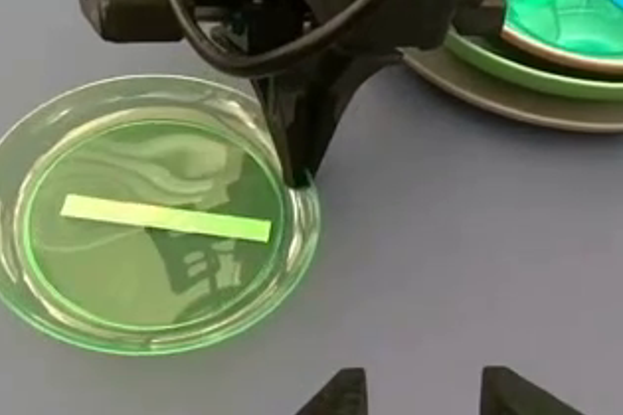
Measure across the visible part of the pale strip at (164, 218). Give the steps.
True size ≈ 10.0 cm
Edges: (65, 205), (269, 232)
Size in the image = sqrt((269 - 65)^2 + (232 - 205)^2) = 206 px
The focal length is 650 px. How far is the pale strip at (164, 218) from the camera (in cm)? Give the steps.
Distance = focal length * true size / size in the image = 650 * 10.0 / 206 = 31.6 cm
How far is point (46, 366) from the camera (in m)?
0.276
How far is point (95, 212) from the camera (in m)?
0.310
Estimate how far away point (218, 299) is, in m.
0.295
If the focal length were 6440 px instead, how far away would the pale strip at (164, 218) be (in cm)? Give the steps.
Distance = focal length * true size / size in the image = 6440 * 10.0 / 206 = 312.6 cm
